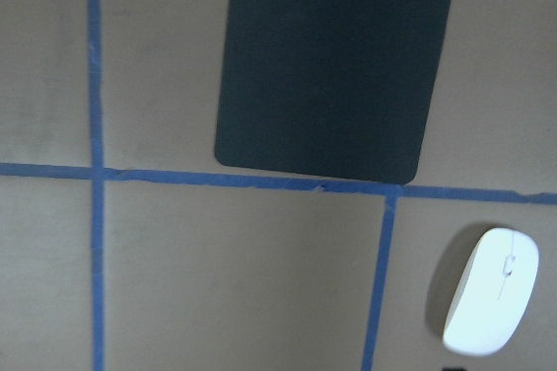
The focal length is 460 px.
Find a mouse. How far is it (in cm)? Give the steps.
Position in the image: (491, 292)
Endpoints: (468, 354), (518, 231)
Span in the image = sqrt((518 - 468)**2 + (354 - 231)**2) = 133 px
Physical span ~ 11.6 cm
Depth = focal length * physical span / span in the image = 460 * 11.6 / 133 = 40.1 cm
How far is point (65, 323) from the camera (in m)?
0.392
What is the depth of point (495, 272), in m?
0.370
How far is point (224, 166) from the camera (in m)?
0.364
